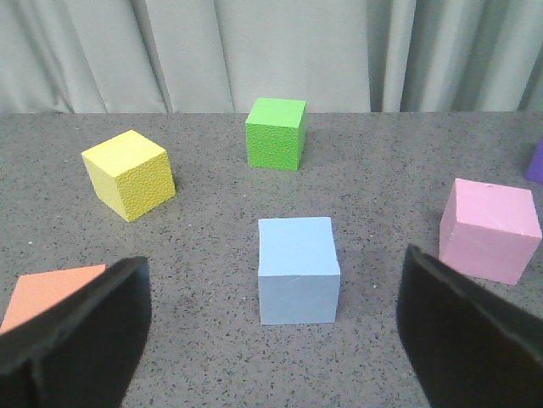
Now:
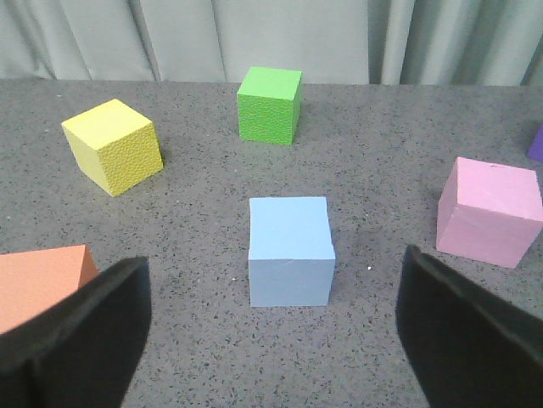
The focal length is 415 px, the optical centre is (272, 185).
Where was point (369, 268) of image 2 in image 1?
[374, 286]
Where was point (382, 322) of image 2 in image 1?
[388, 338]
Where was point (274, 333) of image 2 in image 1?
[284, 350]
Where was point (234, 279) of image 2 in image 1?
[244, 298]
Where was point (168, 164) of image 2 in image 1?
[180, 190]
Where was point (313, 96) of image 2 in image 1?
[317, 124]
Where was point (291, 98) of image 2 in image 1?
[296, 126]
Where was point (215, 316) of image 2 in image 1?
[227, 334]
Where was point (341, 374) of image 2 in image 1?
[349, 388]
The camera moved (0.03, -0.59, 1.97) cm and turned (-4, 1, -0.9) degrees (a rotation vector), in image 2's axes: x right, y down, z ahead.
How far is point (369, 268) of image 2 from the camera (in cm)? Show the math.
Match in image 1: (374, 286)
Lens distortion: small
With the camera's turn undone = (374, 286) rotated by (4, -1, 0.9) degrees = (364, 257)
Parallax in y = 257 - 268 = -11 px
Pixels from centre = 257 - 185 = 72 px
Depth = (focal length * move down - pixels from centre * move ahead) / parallax = (415 * (-0.59) - 72 * 1.97) / (-11) = (-244.85 - 141.84) / (-11) = -386.69 / (-11) = 35.2 cm
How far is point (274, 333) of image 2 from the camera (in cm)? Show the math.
Match in image 1: (284, 350)
Lens distortion: small
With the camera's turn undone = (284, 350) rotated by (4, -1, 0.9) degrees = (274, 317)
Parallax in y = 317 - 333 = -16 px
Pixels from centre = 317 - 185 = 132 px
Depth = (focal length * move down - pixels from centre * move ahead) / parallax = (415 * (-0.59) - 132 * 1.97) / (-16) = (-244.85 - 260.04) / (-16) = -504.89 / (-16) = 31.6 cm
